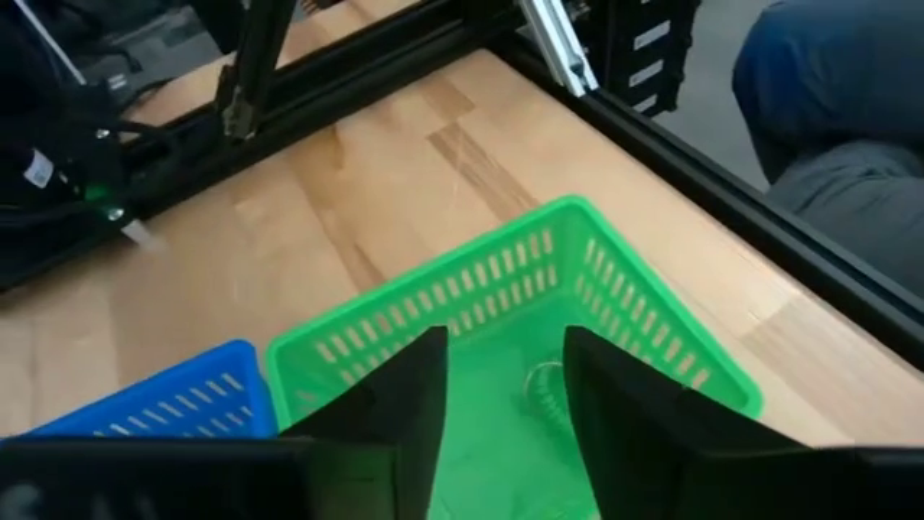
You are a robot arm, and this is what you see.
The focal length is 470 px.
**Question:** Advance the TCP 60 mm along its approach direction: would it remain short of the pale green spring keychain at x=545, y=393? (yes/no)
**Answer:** yes

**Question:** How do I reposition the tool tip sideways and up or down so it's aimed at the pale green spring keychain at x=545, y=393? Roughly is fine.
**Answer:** 25 mm to the right, 73 mm down

